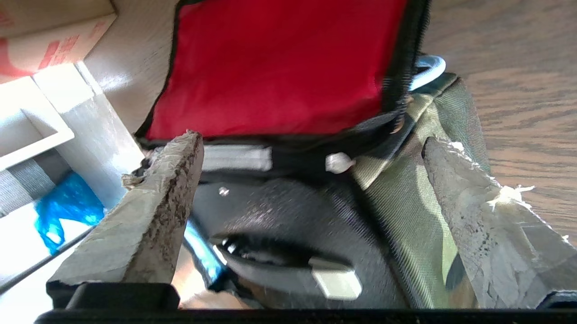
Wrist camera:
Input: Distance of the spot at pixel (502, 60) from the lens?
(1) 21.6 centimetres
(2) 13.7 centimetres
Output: (1) 21.6 centimetres
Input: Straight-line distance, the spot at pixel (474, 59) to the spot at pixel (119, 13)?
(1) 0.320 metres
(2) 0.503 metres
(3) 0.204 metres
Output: (2) 0.503 metres
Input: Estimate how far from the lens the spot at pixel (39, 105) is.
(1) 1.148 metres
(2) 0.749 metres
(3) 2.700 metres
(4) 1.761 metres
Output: (2) 0.749 metres
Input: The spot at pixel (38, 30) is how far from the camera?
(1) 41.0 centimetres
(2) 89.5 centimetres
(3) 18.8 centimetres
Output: (1) 41.0 centimetres
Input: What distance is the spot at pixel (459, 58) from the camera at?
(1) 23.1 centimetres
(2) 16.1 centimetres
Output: (1) 23.1 centimetres
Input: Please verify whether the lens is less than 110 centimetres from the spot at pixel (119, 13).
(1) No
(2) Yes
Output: (2) Yes
